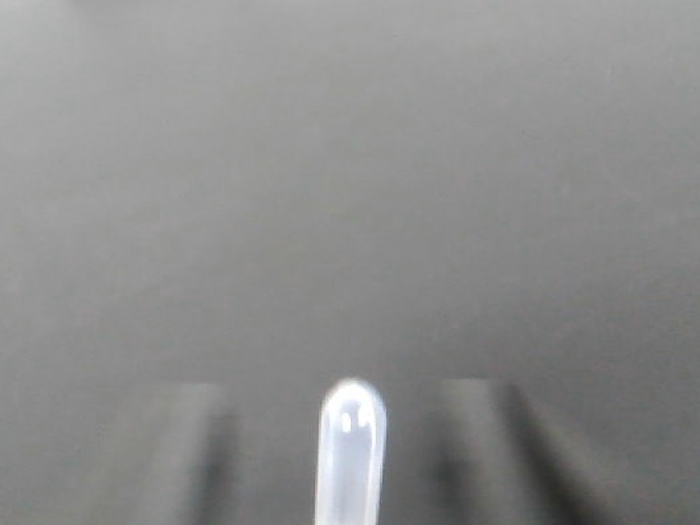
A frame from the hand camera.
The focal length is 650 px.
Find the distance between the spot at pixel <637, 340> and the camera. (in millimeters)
Depth: 246 millimeters.
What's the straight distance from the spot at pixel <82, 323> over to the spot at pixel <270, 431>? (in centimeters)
9.5 centimeters or so.
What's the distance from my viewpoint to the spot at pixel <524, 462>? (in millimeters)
Looks like 100 millimeters.
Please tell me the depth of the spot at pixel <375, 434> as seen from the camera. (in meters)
About 0.229 meters from the camera.
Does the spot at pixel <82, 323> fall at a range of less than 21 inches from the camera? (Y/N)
Y
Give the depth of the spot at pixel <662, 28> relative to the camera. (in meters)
0.357 meters or so.
